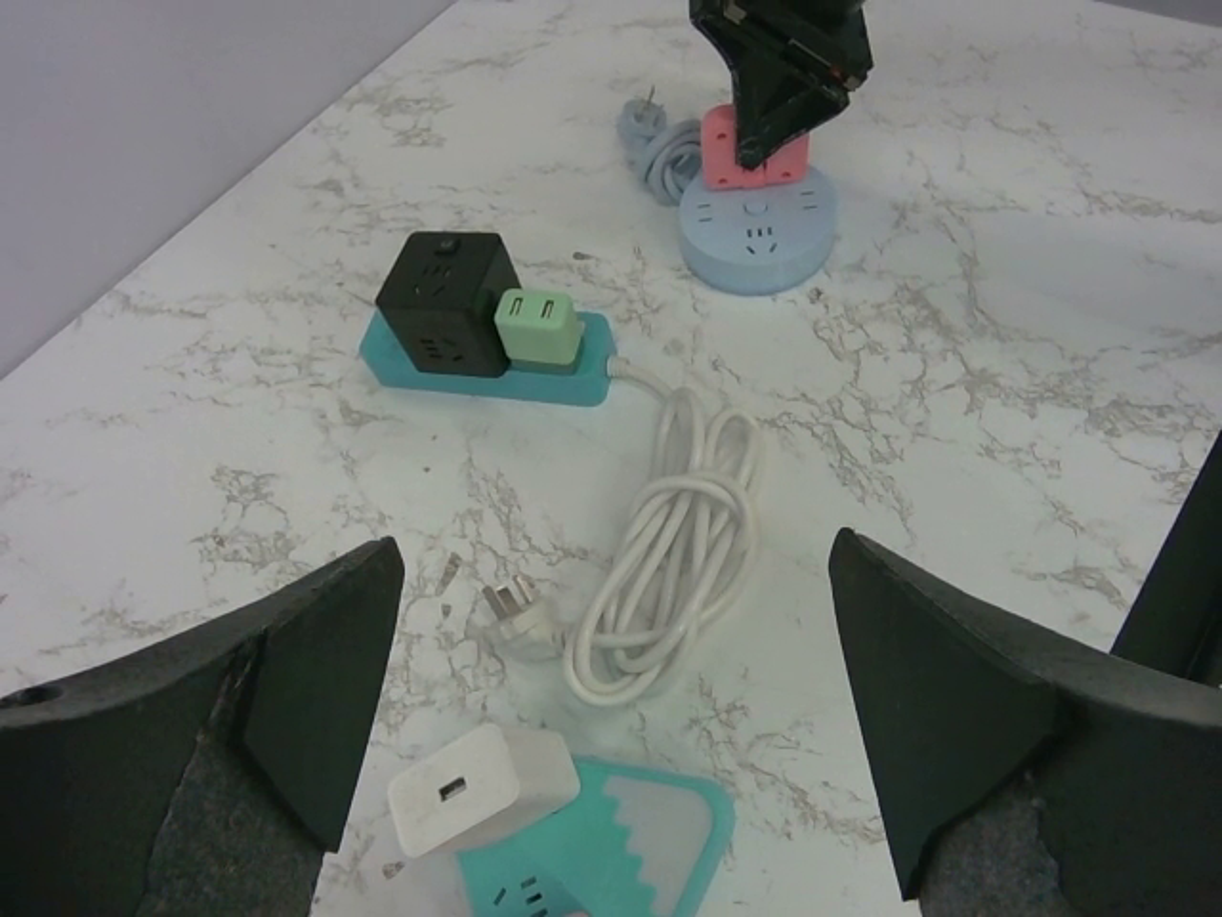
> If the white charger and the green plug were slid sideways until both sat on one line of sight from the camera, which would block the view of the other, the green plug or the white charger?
the white charger
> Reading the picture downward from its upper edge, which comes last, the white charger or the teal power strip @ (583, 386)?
the white charger
